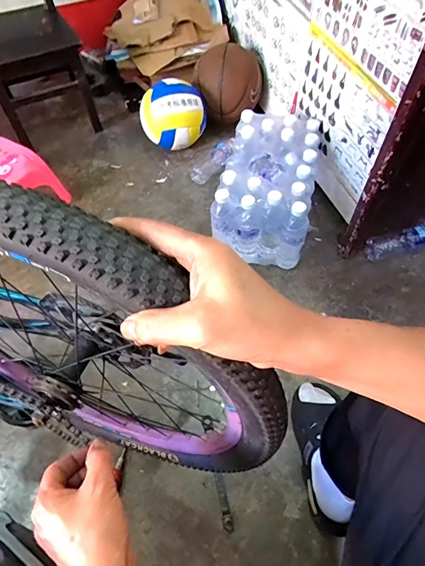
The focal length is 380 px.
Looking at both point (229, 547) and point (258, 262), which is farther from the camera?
point (258, 262)

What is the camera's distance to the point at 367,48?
778mm

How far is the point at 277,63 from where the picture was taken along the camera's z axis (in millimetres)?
1154

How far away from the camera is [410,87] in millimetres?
670

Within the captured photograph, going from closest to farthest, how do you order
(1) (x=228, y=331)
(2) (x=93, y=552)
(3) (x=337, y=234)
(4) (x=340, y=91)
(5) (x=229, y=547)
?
1. (1) (x=228, y=331)
2. (2) (x=93, y=552)
3. (5) (x=229, y=547)
4. (4) (x=340, y=91)
5. (3) (x=337, y=234)

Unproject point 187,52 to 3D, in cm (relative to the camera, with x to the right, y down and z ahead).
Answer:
(-8.3, -76.2, 126.4)

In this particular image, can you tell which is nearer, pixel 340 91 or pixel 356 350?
pixel 356 350

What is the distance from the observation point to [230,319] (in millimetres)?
239

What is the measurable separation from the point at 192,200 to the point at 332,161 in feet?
1.39

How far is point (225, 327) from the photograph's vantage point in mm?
238

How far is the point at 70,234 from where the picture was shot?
24.9 cm

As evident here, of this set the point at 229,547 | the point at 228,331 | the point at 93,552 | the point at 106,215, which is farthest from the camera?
the point at 106,215

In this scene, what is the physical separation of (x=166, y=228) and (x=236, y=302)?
7.2 cm

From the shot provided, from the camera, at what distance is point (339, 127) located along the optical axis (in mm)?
966

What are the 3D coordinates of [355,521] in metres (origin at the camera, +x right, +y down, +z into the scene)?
(0.142, 0.237, 0.379)

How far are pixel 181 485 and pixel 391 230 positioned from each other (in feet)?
2.63

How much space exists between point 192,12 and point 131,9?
217 mm

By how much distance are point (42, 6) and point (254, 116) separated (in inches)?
31.60

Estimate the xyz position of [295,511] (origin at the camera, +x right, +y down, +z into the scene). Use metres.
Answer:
(0.162, 0.444, 0.743)

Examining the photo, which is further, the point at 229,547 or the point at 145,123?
the point at 145,123

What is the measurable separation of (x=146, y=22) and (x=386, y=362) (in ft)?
4.79

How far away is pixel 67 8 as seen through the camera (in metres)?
1.42

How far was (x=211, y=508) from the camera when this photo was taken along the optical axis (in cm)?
74.9
